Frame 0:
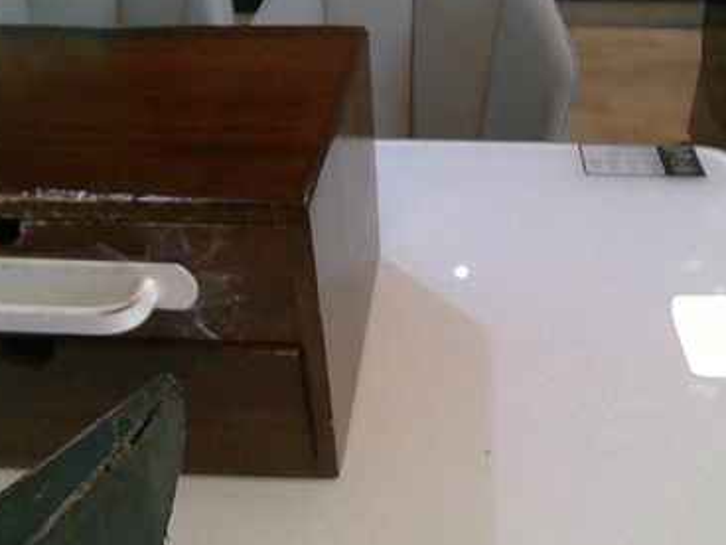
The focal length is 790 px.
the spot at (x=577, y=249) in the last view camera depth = 73.0 cm
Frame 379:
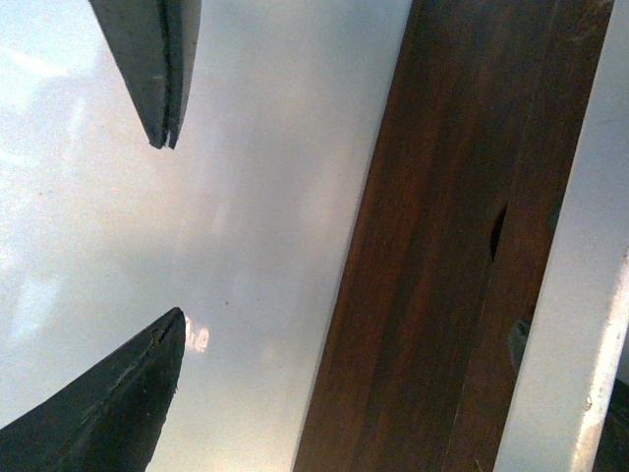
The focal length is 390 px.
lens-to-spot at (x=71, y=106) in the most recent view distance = 16.1 cm
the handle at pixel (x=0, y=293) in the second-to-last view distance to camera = 44.0 cm
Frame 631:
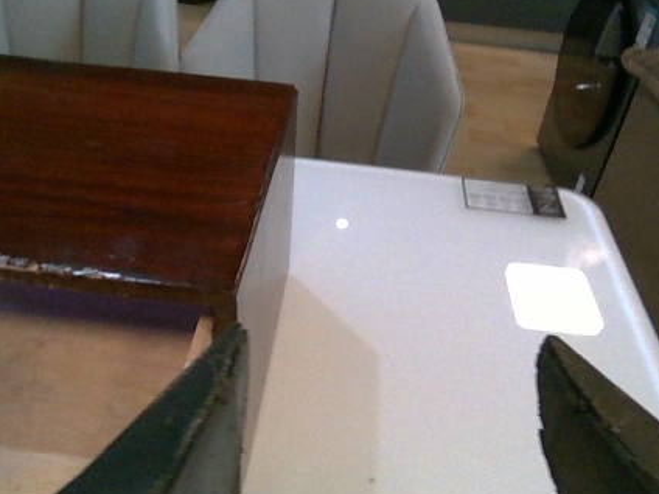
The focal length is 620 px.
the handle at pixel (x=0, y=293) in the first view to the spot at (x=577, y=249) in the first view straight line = 49.1 cm
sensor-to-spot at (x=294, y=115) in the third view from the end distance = 47.2 cm
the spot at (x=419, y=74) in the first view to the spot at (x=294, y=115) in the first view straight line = 81.4 cm
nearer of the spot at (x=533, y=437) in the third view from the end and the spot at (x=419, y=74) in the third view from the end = the spot at (x=533, y=437) in the third view from the end
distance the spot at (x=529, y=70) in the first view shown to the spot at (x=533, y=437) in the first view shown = 70.6 cm
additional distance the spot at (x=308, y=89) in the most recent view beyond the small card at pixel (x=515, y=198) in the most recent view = 35.1 cm
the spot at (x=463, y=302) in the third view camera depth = 66.3 cm
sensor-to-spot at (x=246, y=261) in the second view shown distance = 20.9 cm
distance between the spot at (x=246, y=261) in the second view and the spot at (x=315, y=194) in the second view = 5.6 cm
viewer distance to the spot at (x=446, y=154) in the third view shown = 105.6 cm
